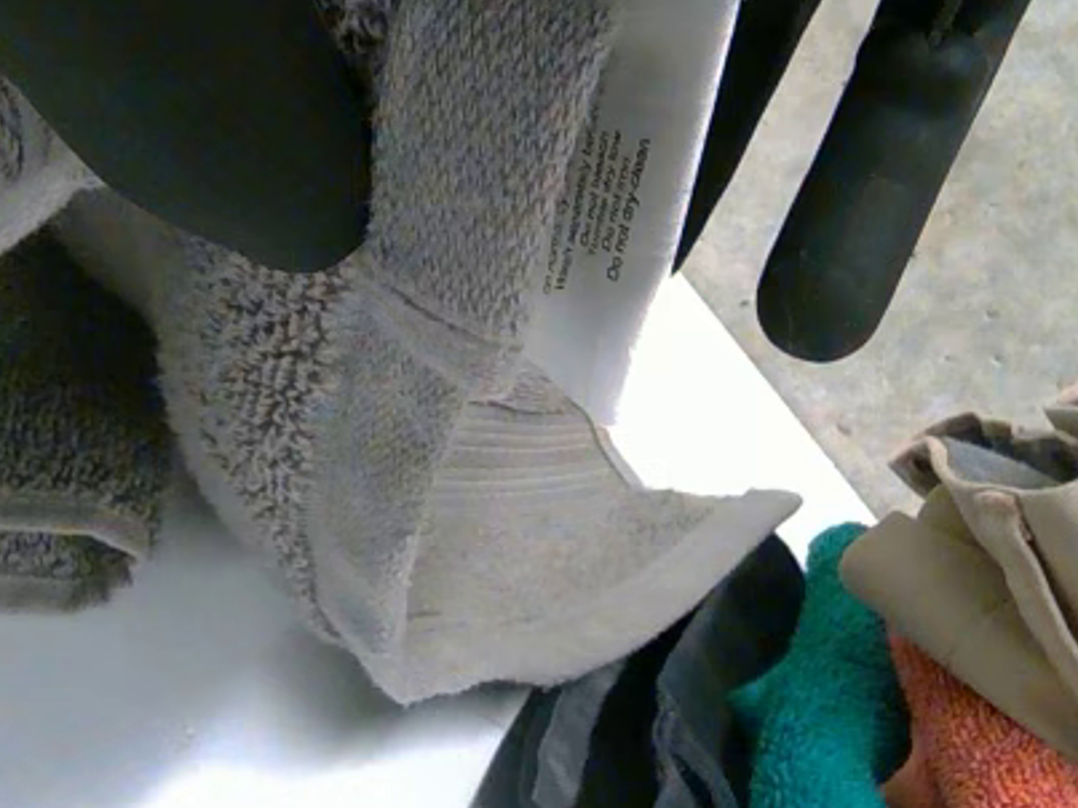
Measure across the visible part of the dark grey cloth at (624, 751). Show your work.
Physical size ≈ 5.4 cm
Opposite edges: (526, 741), (747, 764)
Apparent size = √((747 − 526)² + (764 − 741)²) = 222 px
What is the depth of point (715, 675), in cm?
28.2
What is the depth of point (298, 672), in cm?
23.9
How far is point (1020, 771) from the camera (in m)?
0.210
